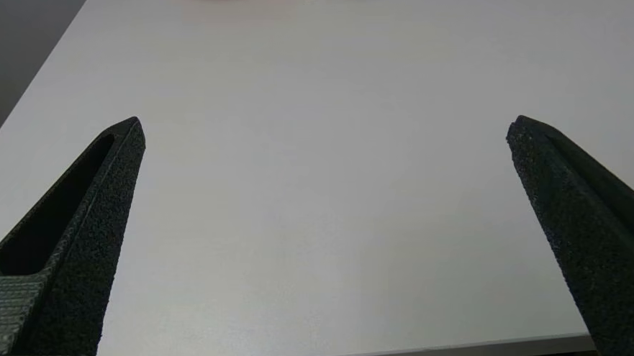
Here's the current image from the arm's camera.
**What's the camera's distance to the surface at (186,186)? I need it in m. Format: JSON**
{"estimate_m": 0.300}

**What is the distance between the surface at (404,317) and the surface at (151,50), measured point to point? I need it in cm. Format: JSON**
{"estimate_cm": 33.1}

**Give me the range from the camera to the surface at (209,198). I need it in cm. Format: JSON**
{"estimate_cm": 29.1}

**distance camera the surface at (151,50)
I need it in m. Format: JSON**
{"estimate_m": 0.419}

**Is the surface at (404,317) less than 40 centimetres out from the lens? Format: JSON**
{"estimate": true}

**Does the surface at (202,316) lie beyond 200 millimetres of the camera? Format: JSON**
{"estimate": true}

